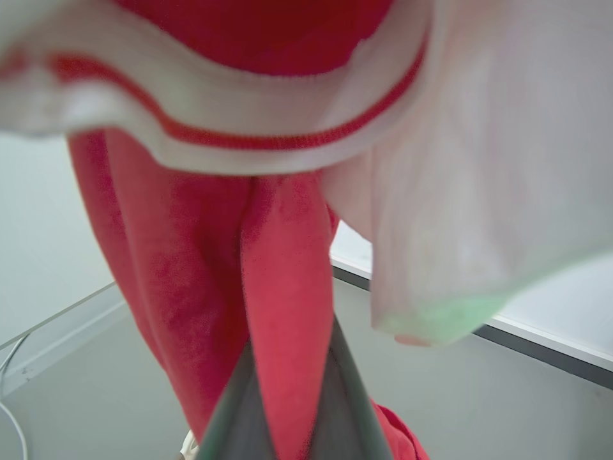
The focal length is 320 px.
Prompt: depth of the spot at (51, 426)
Measure in centimeters.
Response: ~51.0 cm

Prompt: From where this photo was taken, how far away is the spot at (29, 185)? Measure in centimeters.
Response: ~55.1 cm

Prompt: How far away from the viewer does the spot at (579, 422) sit? Measure in centimeters.
Response: ~48.6 cm

Prompt: Give me the depth of the spot at (529, 363). Measure in centimeters.
Response: ~59.5 cm

